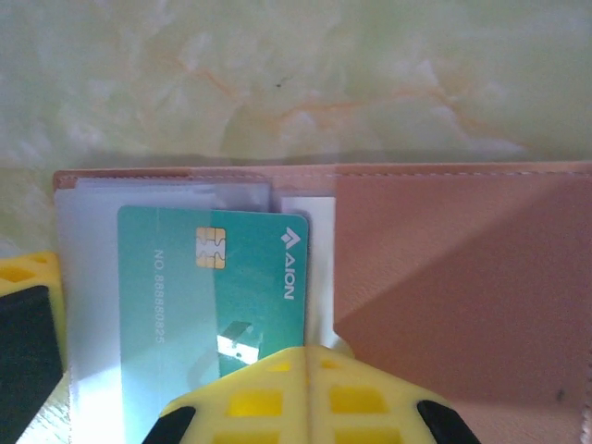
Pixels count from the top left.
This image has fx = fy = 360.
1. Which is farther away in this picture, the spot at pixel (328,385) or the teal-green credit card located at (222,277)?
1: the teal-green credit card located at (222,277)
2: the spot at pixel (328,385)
1
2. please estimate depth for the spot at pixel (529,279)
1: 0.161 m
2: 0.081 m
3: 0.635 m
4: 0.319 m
2
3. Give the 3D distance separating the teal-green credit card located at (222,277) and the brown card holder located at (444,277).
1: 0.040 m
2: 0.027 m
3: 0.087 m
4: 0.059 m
4
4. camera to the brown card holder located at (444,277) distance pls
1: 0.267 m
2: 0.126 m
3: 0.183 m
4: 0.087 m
4
